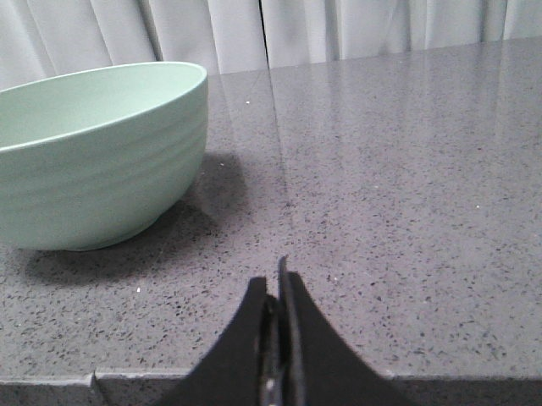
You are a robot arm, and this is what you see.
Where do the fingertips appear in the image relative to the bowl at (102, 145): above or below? below
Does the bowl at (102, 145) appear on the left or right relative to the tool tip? left
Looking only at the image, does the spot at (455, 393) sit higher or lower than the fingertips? lower
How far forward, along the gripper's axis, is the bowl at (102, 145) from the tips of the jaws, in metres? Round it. 0.11
